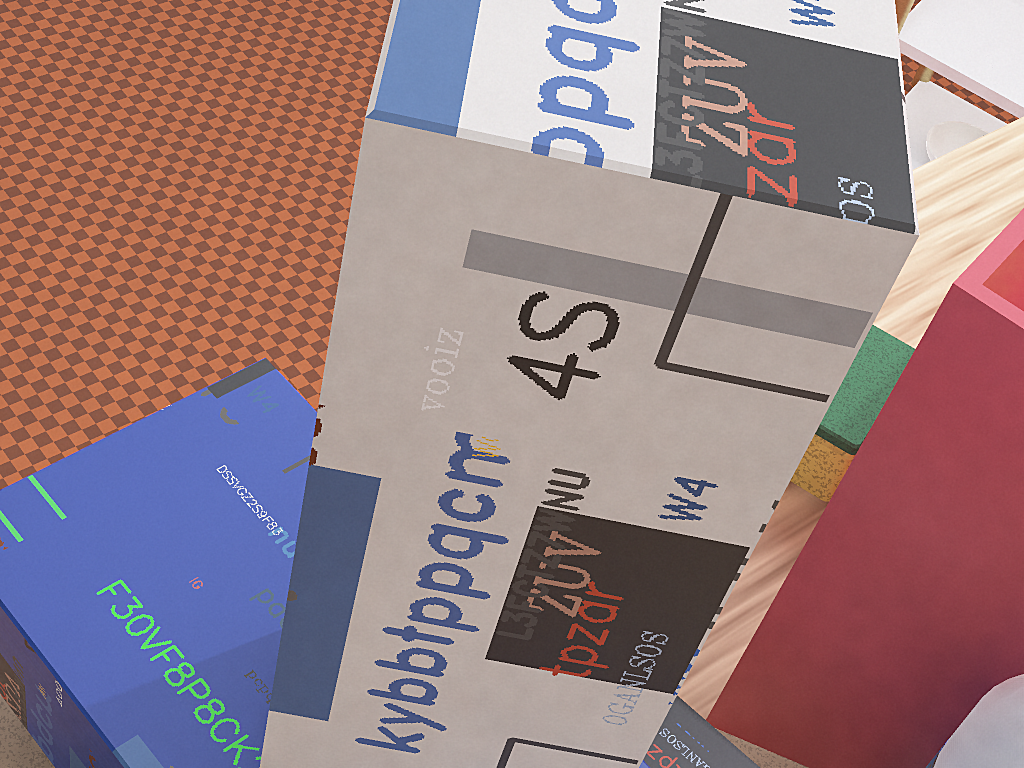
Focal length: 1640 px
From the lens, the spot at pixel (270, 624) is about 388 millimetres away.
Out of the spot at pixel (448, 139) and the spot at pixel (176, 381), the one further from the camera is the spot at pixel (176, 381).
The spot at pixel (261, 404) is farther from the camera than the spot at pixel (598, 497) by 198 millimetres.
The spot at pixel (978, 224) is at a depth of 768 millimetres.
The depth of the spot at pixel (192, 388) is 1565 millimetres.
